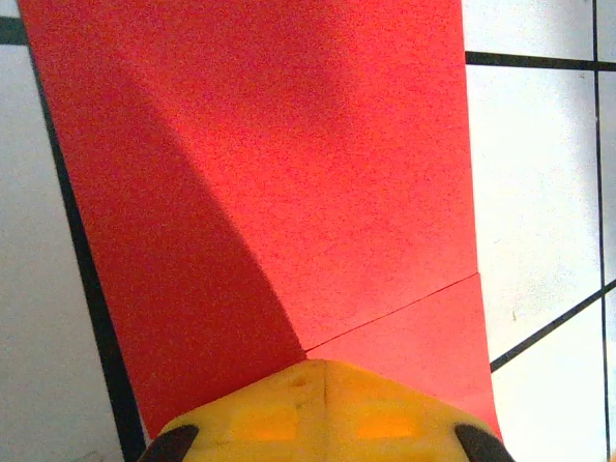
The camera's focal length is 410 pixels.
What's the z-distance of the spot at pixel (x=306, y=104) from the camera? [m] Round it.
The camera is 0.09 metres from the spot at pixel (x=306, y=104).
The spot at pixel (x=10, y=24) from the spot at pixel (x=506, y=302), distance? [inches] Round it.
Looks like 6 inches.
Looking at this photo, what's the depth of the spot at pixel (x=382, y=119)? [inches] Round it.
It's about 4 inches away.
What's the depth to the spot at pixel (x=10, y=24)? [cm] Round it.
Its depth is about 6 centimetres.
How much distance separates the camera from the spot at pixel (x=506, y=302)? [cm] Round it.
It's roughly 14 centimetres from the lens.
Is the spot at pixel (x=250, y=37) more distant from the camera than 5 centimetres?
Yes
